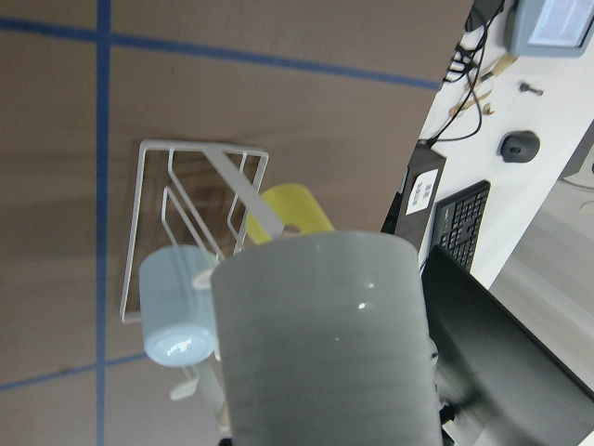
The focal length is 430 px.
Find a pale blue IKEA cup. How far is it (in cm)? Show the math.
Position in the image: (176, 311)
Edge pixels: (177, 246), (179, 366)
Size in the image = √((179 - 177)² + (366 - 246)²) = 120 px
Actual size ≈ 10.0 cm
Distance from the camera = focal length · actual size / size in the image = 430 · 10.0 / 120 = 35.8 cm
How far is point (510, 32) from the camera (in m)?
0.680
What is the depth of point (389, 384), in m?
0.107
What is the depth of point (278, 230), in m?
0.330
